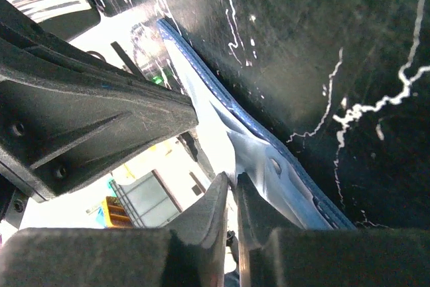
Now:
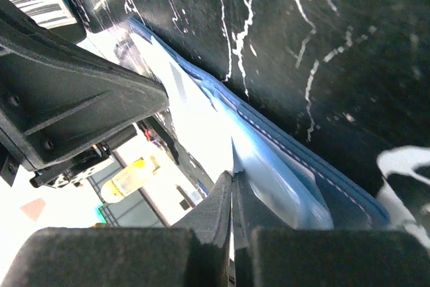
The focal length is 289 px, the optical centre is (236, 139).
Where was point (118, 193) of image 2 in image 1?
[130, 176]
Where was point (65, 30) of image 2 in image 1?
[76, 16]
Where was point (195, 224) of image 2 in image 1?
on the gripper
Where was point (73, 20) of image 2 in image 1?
[87, 6]
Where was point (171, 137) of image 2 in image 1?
[191, 136]
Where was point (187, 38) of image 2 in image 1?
[242, 65]
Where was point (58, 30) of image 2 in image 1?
[69, 15]
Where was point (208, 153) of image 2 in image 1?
hidden
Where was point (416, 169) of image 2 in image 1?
out of view
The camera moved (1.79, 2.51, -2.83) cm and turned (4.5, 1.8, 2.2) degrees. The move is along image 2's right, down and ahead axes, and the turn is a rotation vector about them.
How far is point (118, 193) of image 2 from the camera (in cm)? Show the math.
In image 1: (130, 176)
Lens distortion: small
With the camera's turn undone = (130, 176) rotated by (-4.5, -1.8, -2.2) degrees = (120, 204)
Parallax in y = 204 - 193 = 11 px
Pixels from centre = 204 - 139 = 65 px
Depth = (focal length × move down - pixels from centre × move ahead) / parallax = (289 × 2.51 - 65 × (-2.83)) / 11 = (725.39 - (-183.95)) / 11 = 909.34 / 11 = 82.7 cm
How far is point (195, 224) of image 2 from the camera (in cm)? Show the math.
In image 1: it moves with the camera, so can't triangulate
Estimated depth ≈ 8.0 cm
